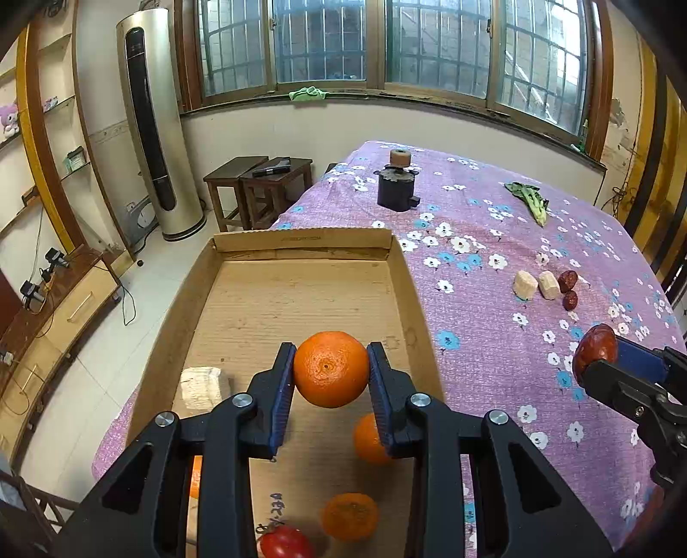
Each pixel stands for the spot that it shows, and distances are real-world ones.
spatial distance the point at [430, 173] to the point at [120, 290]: 1.766 metres
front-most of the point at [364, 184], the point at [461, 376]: the point at [461, 376]
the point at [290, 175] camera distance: 1.283 metres
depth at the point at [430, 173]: 0.528 metres
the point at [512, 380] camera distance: 0.189 metres
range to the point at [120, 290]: 1.302 metres
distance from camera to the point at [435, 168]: 0.556 metres
